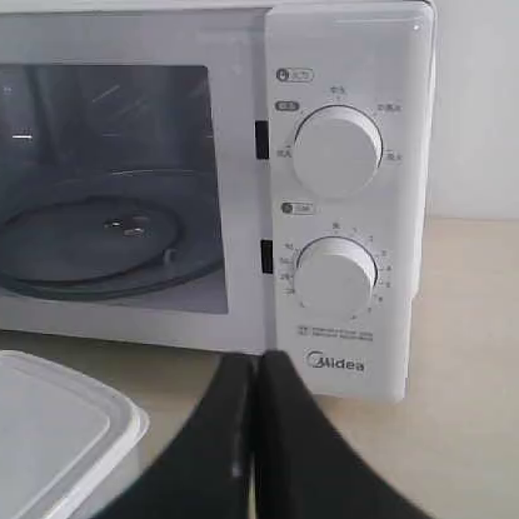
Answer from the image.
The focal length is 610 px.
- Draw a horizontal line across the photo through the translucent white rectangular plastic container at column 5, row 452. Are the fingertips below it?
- No.
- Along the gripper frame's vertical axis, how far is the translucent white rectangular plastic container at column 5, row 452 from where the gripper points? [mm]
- The gripper's vertical error to the translucent white rectangular plastic container at column 5, row 452, expressed in its own frame, is 145 mm down.
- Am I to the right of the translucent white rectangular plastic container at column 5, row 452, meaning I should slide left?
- yes
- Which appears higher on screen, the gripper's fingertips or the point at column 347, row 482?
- The gripper's fingertips are higher in the photo.
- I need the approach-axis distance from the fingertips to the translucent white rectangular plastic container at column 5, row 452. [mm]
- Along the tool axis, the translucent white rectangular plastic container at column 5, row 452 sits beyond the tool tip by 158 mm.
